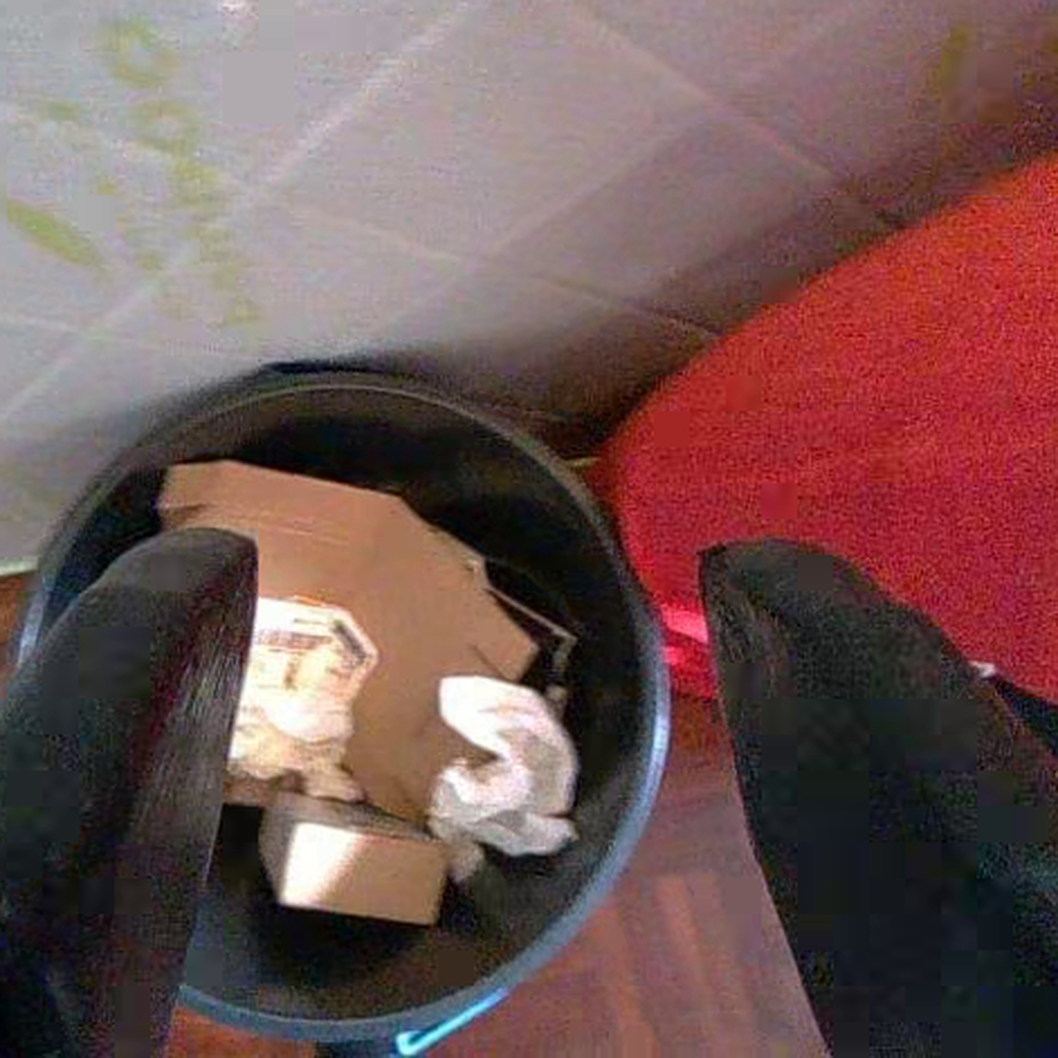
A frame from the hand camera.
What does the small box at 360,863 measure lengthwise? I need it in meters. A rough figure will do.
0.10 meters end to end.

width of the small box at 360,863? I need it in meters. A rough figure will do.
Maybe 0.06 meters.

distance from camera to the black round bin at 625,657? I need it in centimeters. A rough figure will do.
Its depth is about 43 centimeters.

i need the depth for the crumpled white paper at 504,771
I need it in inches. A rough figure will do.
Maybe 18 inches.

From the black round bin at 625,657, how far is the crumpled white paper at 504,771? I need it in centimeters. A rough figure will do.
Around 8 centimeters.

